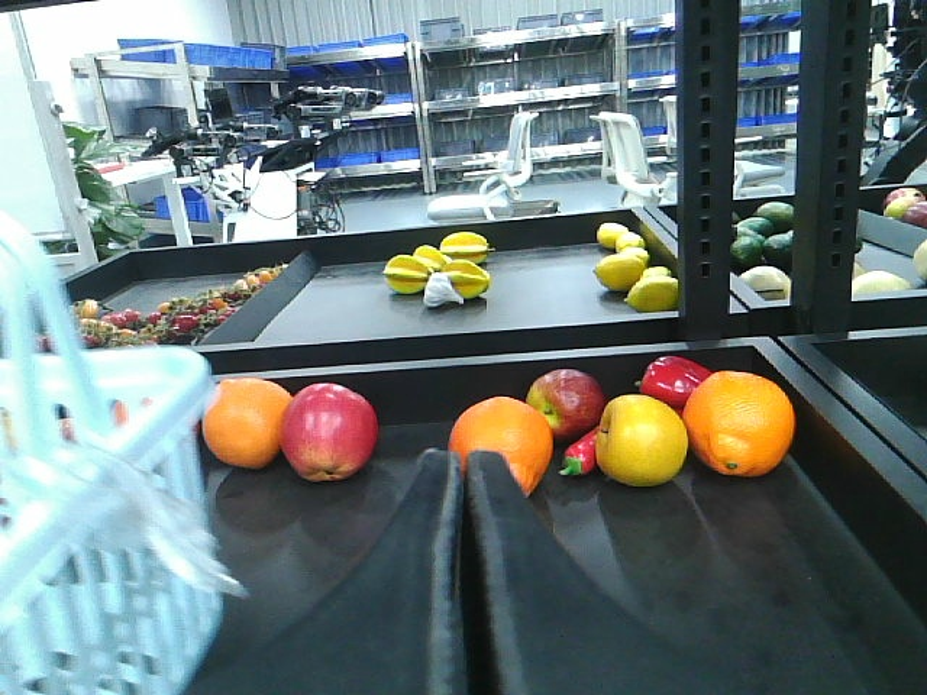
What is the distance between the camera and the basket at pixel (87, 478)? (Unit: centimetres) 30.6
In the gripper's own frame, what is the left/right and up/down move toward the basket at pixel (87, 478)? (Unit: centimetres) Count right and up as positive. -15.9, -10.1
